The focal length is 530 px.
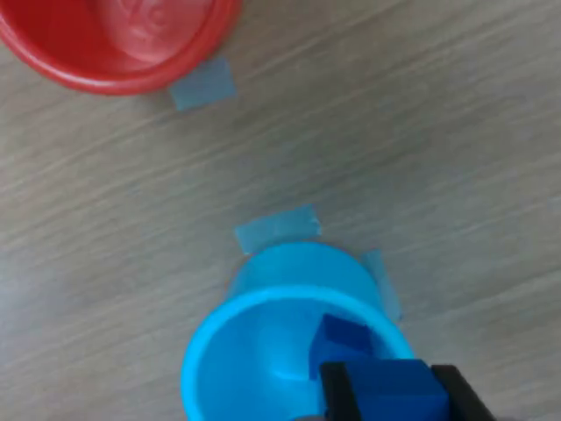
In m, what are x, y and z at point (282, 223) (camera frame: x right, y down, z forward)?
(0.002, 0.006, 0.281)

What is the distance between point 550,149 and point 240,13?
16.1 centimetres

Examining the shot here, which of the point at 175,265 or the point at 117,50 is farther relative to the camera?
the point at 175,265

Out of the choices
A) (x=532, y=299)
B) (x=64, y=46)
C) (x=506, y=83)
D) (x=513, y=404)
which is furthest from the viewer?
(x=513, y=404)

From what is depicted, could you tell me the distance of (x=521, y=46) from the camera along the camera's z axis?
24.6cm

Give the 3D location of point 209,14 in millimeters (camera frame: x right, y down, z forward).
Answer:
(-24, -67, 183)

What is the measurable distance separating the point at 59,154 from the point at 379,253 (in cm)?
17.4

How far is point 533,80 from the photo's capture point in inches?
9.84

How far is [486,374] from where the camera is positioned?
298mm

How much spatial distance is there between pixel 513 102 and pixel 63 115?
21.9cm

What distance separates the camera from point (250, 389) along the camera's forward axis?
28.0 cm

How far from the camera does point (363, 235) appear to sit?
0.28 m

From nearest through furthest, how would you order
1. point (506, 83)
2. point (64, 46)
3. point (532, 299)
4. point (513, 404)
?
point (64, 46) → point (506, 83) → point (532, 299) → point (513, 404)

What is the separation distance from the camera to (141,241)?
29.0 centimetres

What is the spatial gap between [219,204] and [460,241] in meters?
0.13

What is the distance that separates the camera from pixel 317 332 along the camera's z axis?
288 mm

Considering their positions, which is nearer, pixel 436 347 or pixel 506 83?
pixel 506 83

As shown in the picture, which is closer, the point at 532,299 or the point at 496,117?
the point at 496,117

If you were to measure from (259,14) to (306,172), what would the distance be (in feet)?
0.26

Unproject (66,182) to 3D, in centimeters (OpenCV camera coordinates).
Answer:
(-11.2, -1.5, 28.3)

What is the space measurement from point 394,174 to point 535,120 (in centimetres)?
6.9

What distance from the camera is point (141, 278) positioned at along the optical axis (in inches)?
11.69

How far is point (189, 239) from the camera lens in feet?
0.94
